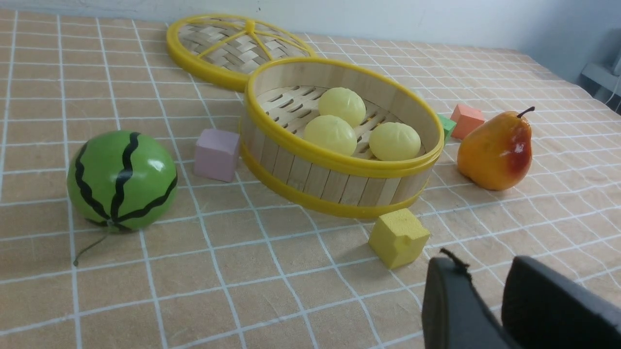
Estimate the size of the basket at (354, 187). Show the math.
Actual span ≈ 19.2 cm
Edge pixels: (246, 110), (431, 167)
Span in the image = √((431 - 246)² + (167 - 110)²) = 194 px
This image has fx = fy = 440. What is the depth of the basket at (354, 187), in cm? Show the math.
Distance = focal length · actual span / span in the image = 440 · 19.2 / 194 = 43.5 cm
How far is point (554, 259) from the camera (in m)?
0.456
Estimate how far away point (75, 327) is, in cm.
28.1
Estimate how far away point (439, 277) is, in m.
0.104
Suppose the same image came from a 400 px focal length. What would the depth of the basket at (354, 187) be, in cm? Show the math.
Distance = focal length · actual span / span in the image = 400 · 19.2 / 194 = 39.6 cm
